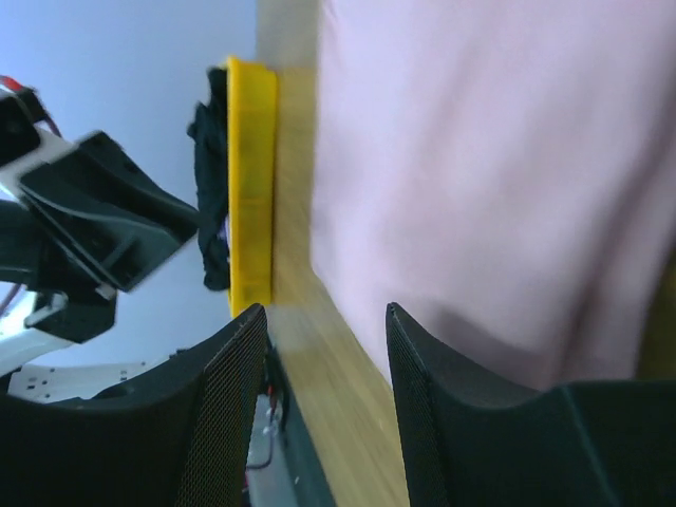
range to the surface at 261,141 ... 56 centimetres.
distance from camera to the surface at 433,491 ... 8 centimetres.
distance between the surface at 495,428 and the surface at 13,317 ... 47 centimetres.
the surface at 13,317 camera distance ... 39 centimetres.
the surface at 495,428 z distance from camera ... 5 centimetres.
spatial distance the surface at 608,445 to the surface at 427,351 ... 7 centimetres.
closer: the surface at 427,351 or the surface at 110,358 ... The surface at 427,351.
